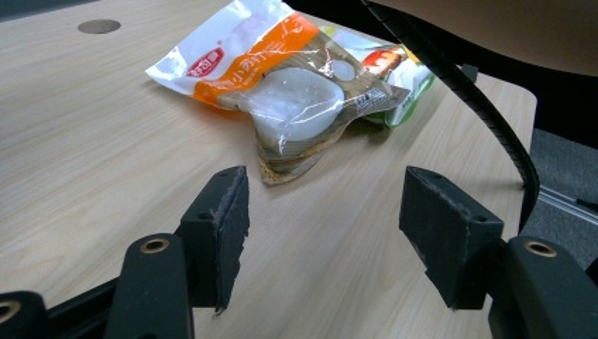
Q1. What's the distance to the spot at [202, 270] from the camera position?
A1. 7.3 cm

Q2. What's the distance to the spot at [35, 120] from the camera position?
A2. 26.3 cm

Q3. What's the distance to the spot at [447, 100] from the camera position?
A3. 34.8 cm

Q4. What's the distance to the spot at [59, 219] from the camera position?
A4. 20.1 cm

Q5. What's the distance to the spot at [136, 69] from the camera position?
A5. 33.2 cm

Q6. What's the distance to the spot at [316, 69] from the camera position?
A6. 28.4 cm

